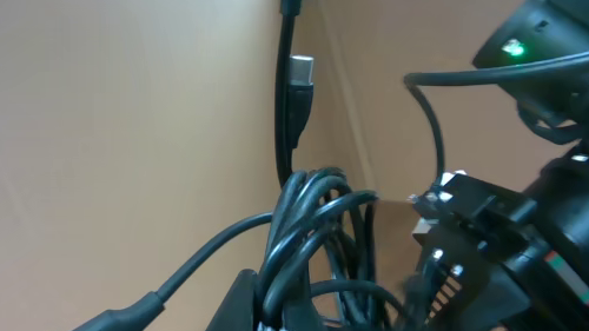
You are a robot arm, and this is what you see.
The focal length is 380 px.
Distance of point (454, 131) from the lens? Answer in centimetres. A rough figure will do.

About 88cm.

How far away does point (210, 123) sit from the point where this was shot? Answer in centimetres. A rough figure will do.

About 75cm.

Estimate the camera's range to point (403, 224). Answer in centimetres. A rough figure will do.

About 94cm.

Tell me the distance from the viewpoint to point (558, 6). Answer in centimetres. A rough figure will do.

About 19cm.

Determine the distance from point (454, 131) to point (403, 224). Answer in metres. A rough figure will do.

About 0.25m.

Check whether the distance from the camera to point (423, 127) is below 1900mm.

Yes.

